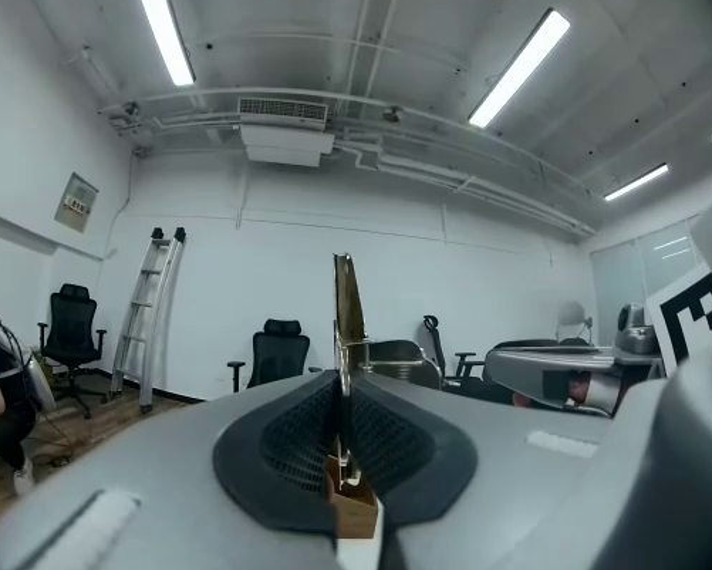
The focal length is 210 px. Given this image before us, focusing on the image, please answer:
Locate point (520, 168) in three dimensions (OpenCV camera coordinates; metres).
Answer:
(7.270, -5.007, 7.450)

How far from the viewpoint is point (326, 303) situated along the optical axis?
21.740 ft

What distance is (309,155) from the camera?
6222mm

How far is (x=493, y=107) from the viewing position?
3910mm

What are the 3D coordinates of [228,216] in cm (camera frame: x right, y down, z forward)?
(-435.2, -233.0, 642.4)

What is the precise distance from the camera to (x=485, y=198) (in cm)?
764.2

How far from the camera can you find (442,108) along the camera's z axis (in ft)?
19.984

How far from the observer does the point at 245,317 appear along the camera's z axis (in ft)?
19.863

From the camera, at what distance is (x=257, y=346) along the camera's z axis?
4838 mm

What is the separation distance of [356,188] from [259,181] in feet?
11.750

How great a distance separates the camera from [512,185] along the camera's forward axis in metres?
8.416

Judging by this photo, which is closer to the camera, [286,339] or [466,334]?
[286,339]

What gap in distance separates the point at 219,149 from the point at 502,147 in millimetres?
11523

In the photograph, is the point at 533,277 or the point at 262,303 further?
the point at 533,277

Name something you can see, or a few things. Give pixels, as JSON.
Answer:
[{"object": "container", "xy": [356, 511]}]

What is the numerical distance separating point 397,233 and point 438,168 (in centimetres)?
263.9

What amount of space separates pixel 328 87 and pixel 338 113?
869mm

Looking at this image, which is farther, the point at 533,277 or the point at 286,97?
the point at 533,277
